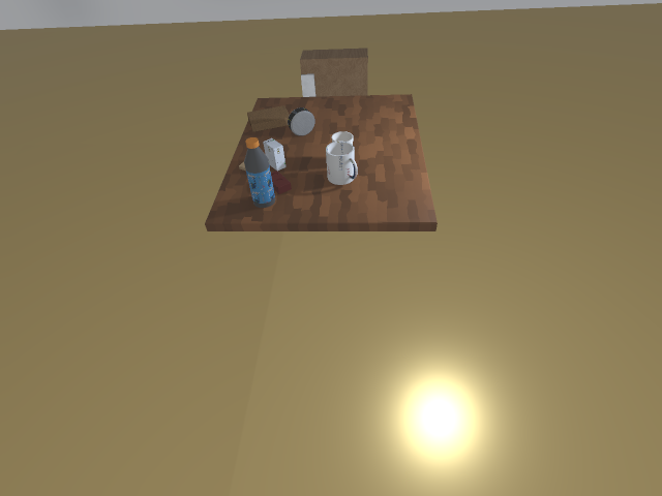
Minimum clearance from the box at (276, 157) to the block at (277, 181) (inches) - 1.2 inches
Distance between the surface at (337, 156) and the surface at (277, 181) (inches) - 7.3 inches
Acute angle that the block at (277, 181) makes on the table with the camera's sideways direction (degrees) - 55 degrees
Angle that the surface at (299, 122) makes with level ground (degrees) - 89 degrees
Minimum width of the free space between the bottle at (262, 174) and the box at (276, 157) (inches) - 4.4 inches
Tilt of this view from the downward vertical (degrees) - 46 degrees
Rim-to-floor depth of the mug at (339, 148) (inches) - 3.4 inches
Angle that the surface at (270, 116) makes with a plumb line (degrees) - 89 degrees
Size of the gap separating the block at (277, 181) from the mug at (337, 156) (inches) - 4.3 inches
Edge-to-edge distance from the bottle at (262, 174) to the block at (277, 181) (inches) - 0.6 inches
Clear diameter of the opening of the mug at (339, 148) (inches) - 2.7 inches
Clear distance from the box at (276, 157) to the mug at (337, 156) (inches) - 5.3 inches
